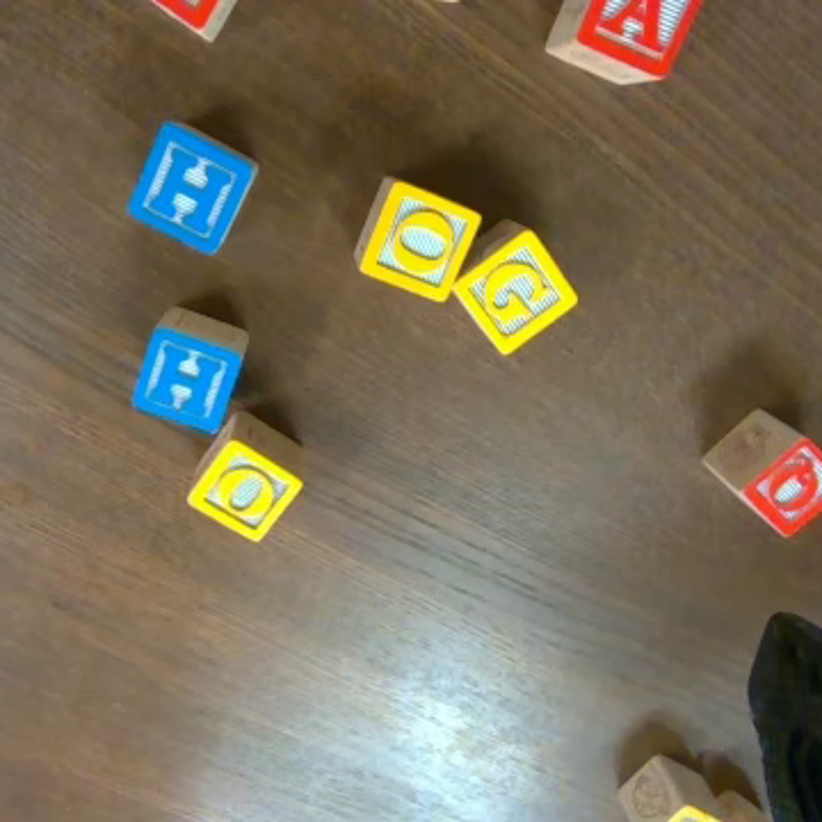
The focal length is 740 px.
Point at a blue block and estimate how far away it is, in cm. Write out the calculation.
Location: (190, 366)
Edges: (142, 365), (229, 394)
Size in the image = √((229 - 142)² + (394 - 365)²) = 92 px
Actual size ≈ 3.0 cm
Distance from the camera = focal length · actual size / size in the image = 740 · 3.0 / 92 = 24.1 cm
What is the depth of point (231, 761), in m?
0.345
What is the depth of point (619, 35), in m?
0.212
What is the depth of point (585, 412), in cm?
28.8
